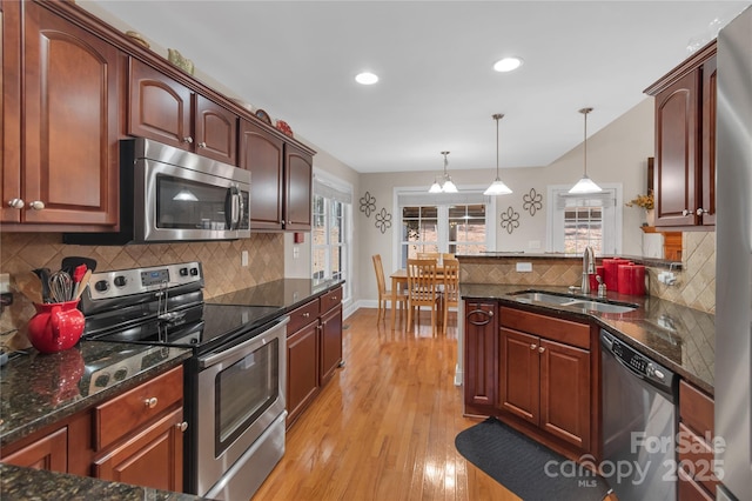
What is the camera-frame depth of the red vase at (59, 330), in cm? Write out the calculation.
Edges: (27, 327), (84, 327)
Physical span across the line of sight ≈ 20.2 cm
Apparent span = 84 − 27 = 57 px
Focal length ≈ 360 px
Distance = focal length × physical span / apparent span = 360 × 20.2 / 57 = 127.6 cm
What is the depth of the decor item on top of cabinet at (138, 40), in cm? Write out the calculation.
Edges: (125, 31), (150, 46)
Physical span across the line of sight ≈ 12.5 cm
Apparent span = √((150 − 125)² + (46 − 31)²) = 29 px
Distance = focal length × physical span / apparent span = 360 × 12.5 / 29 = 155.2 cm
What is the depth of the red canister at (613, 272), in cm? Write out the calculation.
Edges: (615, 258), (615, 292)
Physical span across the line of sight ≈ 25.3 cm
Apparent span = 292 − 258 = 34 px
Distance = focal length × physical span / apparent span = 360 × 25.3 / 34 = 267.9 cm
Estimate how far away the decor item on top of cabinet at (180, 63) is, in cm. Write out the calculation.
Edges: (167, 51), (194, 72)
Physical span across the line of sight ≈ 18.0 cm
Apparent span = √((194 − 167)² + (72 − 51)²) = 34 px
Distance = focal length × physical span / apparent span = 360 × 18.0 / 34 = 190.6 cm
